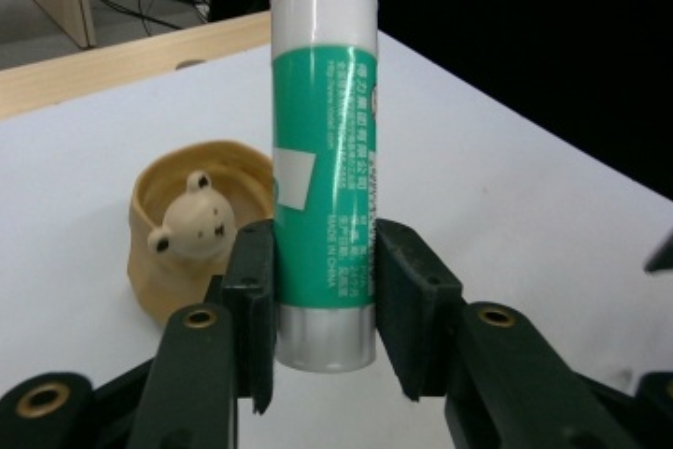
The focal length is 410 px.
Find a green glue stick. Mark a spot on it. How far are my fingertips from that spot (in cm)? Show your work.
Where the fingertips would meet: at (323, 251), depth ≈ 11.4 cm
Green glue stick: at (324, 176), depth ≈ 7.8 cm
Forward = object depth − fingertip depth = 7.8 − 11.4 = -3.6 cm
Right of the fingertips ≈ -0.3 cm
Down from the fingertips ≈ -1.7 cm
Straight-line distance = √(forward² + right² + down²) = √((-3.6)² + (-0.3)² + (-1.7)²) = 4.0 cm
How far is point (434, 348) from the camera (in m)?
0.068
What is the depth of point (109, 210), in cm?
27.1
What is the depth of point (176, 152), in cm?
20.6
